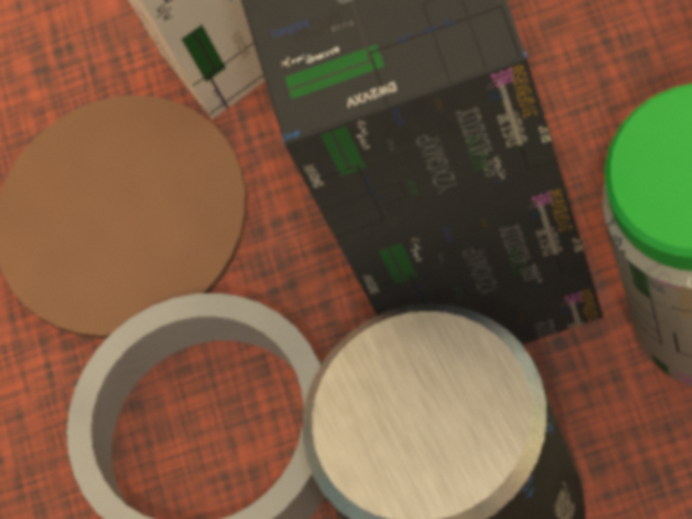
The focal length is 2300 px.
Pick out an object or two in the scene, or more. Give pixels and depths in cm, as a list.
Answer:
- box [413, 98]: 62.6 cm

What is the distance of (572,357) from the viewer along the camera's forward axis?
796mm

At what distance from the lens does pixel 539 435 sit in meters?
0.674

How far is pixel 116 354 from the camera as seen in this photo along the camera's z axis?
0.806m

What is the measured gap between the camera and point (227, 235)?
837mm

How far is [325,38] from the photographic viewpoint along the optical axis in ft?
2.095

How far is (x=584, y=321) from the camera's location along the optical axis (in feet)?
2.613
